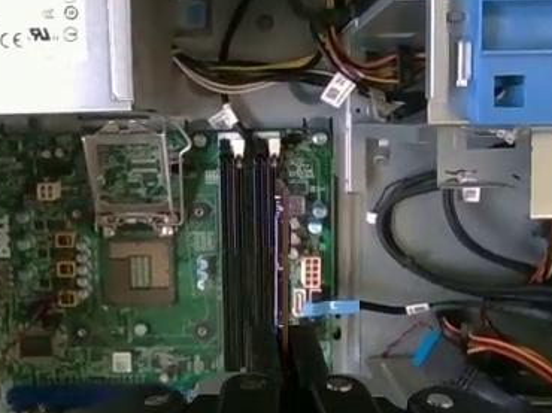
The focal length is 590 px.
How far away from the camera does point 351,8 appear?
0.282 meters

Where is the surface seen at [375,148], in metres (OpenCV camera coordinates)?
(0.062, -0.037, 0.373)

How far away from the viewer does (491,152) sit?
0.320 metres

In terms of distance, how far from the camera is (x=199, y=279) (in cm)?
36.0

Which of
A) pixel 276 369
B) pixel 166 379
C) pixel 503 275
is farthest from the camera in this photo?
pixel 503 275

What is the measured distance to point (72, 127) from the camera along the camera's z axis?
351 mm

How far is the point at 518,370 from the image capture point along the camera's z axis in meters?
0.329

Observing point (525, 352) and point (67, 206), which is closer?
point (525, 352)

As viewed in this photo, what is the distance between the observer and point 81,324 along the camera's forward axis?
365 mm

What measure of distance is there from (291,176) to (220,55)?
8.5 centimetres

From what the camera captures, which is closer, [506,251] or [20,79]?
[20,79]

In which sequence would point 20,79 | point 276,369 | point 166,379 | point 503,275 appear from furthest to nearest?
point 503,275 → point 166,379 → point 20,79 → point 276,369

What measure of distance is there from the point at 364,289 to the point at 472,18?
220 millimetres

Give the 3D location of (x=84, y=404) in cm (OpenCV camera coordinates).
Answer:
(-12.0, 12.4, 36.6)

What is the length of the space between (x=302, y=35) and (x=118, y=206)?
15.2 centimetres

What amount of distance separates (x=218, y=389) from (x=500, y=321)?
30.7 cm

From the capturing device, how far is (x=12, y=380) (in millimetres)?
368

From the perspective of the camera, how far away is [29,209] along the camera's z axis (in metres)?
0.351

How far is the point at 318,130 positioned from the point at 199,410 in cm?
25.8

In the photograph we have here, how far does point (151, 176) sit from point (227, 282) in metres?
0.079

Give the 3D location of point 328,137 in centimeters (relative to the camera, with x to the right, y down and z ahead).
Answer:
(3.2, -4.2, 35.7)

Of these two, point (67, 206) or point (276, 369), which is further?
point (67, 206)

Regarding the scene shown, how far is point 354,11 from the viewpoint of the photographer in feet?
0.910
